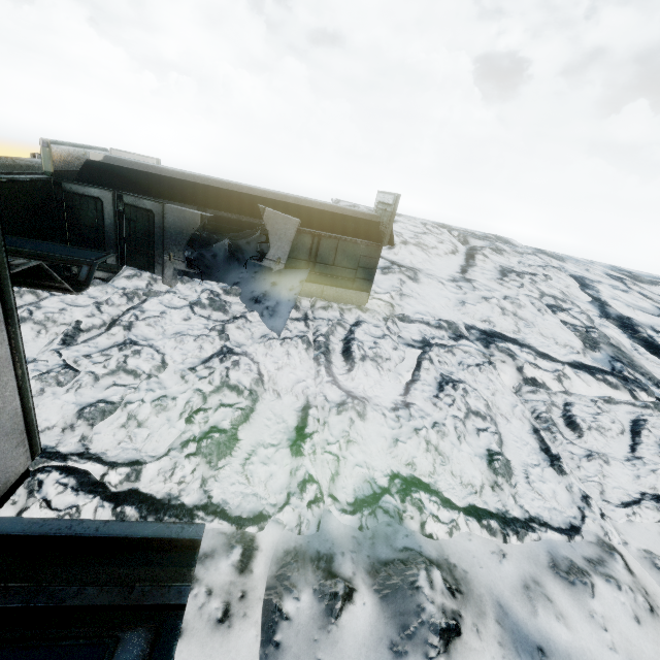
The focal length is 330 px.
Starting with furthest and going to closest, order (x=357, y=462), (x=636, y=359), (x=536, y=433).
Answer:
1. (x=636, y=359)
2. (x=536, y=433)
3. (x=357, y=462)

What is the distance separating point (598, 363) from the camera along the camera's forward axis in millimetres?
13617

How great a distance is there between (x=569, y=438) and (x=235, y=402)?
919cm

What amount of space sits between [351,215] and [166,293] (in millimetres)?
7250

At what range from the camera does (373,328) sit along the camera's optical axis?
11672mm

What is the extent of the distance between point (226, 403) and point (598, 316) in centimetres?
2067

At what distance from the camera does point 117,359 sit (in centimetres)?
760

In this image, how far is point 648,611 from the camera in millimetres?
5676

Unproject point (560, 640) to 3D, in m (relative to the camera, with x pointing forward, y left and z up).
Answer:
(4.93, -3.45, -4.65)

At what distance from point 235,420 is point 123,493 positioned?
2.30 meters

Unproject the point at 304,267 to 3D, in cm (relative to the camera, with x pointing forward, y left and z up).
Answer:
(1213, 93, 229)

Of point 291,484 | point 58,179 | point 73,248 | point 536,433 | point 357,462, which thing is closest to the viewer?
point 291,484

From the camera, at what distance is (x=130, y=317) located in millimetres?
8984

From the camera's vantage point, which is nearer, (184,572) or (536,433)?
(184,572)

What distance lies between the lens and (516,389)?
1064 centimetres

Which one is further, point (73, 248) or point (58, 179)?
point (58, 179)

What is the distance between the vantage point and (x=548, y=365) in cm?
1212

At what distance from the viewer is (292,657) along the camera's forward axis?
4207 mm

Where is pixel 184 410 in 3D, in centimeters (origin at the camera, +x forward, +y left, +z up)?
(702, 310, -172)

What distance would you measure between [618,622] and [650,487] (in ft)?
15.4

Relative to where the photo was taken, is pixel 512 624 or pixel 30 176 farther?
pixel 30 176

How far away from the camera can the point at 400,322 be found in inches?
497

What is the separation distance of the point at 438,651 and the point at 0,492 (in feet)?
17.7
